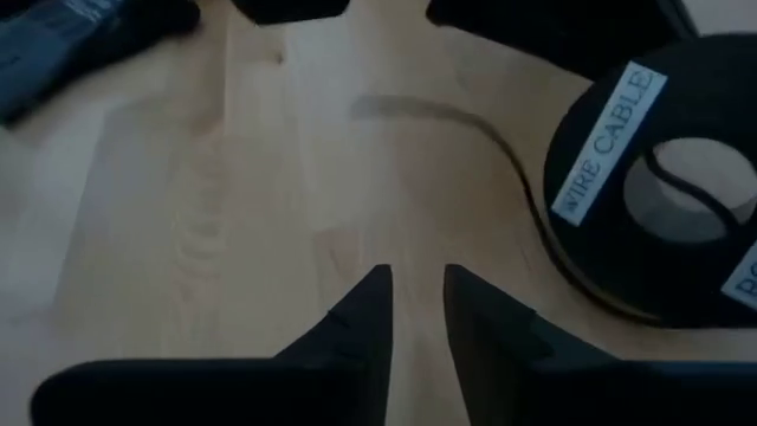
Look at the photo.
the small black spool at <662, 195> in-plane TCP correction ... 8.9 centimetres right, 1.5 centimetres up
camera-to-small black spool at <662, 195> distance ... 13.4 centimetres
